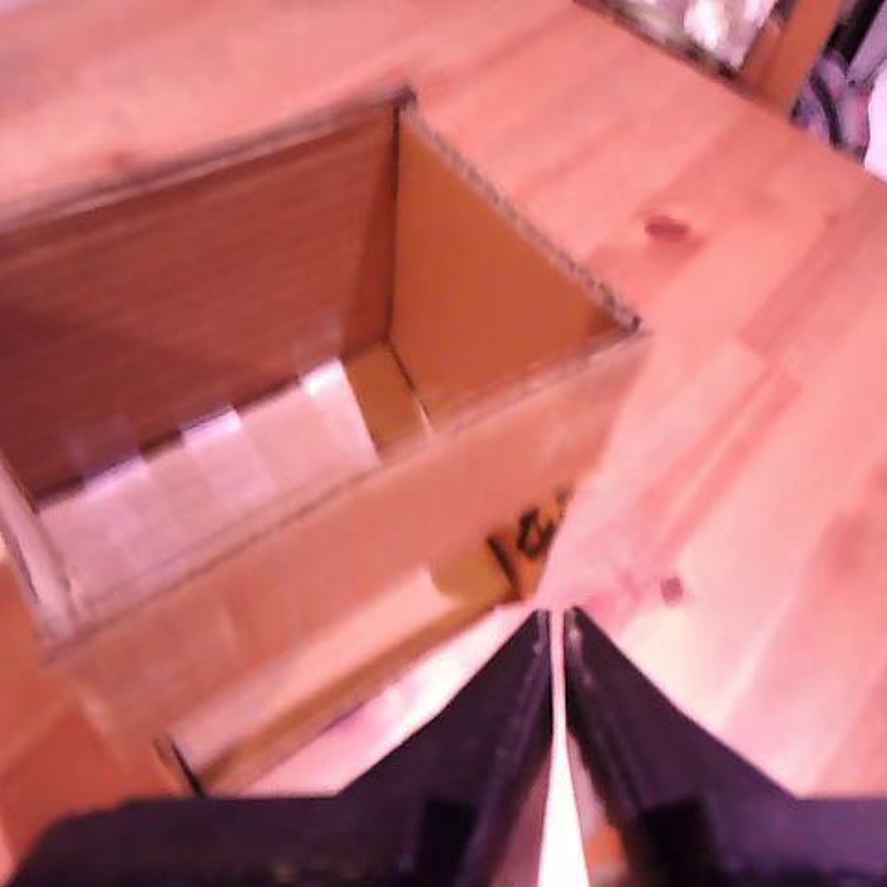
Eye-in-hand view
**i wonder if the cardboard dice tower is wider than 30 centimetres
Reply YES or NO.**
NO

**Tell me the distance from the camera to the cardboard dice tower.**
31.3 centimetres

